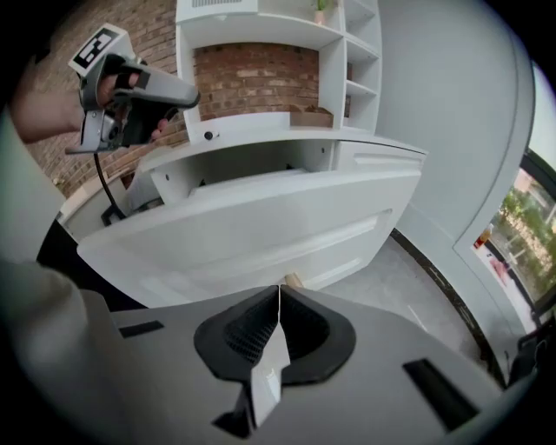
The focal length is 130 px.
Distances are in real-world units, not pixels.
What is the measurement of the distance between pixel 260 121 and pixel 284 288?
81.7 cm

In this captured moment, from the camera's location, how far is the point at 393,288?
65.0 cm

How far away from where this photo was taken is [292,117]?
63.2cm

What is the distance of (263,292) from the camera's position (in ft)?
0.303

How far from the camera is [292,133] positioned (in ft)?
0.719

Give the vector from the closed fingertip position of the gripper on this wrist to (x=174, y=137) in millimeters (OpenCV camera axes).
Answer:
(-618, -545, 470)

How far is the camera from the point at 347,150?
0.883ft

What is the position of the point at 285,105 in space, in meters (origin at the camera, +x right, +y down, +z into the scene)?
(0.037, -0.726, 0.671)

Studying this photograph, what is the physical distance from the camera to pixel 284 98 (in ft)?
2.101

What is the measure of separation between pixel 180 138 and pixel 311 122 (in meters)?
0.753

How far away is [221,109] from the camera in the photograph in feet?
1.905

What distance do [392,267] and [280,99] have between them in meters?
1.368

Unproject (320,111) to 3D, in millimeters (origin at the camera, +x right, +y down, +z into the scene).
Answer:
(222, -596, 579)

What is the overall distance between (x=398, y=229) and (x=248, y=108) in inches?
56.00

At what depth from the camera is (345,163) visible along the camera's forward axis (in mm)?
292

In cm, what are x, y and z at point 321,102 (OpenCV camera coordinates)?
(25.2, -71.4, 61.7)

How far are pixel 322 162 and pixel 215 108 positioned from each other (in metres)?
0.739

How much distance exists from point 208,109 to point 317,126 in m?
0.616

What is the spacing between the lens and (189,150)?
18.3cm
